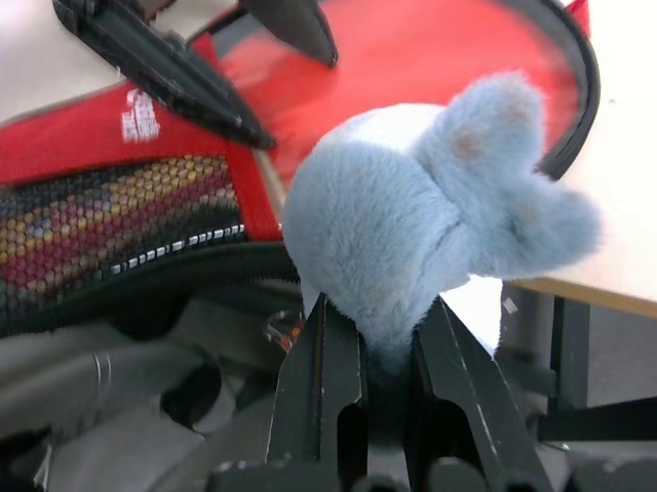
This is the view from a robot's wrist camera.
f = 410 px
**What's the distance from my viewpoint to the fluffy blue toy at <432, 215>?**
I'd say 6.4 centimetres.

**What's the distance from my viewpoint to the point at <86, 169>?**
Estimated at 16.8 centimetres.

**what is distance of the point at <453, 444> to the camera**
Somewhere near 6.2 centimetres.

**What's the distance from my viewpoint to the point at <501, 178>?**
It's about 6.3 centimetres away.

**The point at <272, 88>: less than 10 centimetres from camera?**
No

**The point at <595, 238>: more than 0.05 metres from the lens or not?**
Yes

